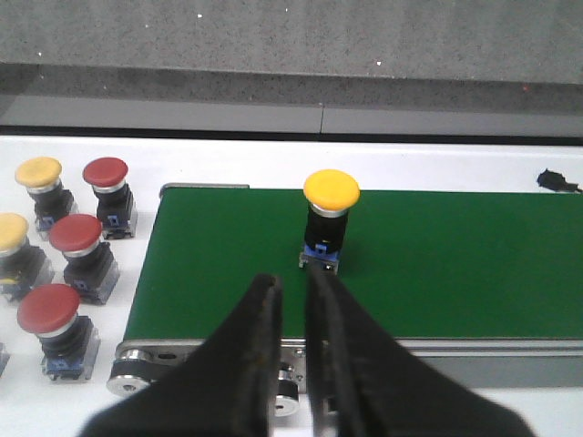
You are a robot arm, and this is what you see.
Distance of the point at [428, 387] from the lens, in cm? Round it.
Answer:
It's about 7 cm away.
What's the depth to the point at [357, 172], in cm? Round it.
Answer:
Depth: 54 cm.
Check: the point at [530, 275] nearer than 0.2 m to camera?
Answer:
no
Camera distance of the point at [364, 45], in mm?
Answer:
Approximately 577 mm.
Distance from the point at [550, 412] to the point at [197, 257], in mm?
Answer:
Looks like 295 mm.
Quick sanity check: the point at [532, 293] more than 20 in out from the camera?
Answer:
no
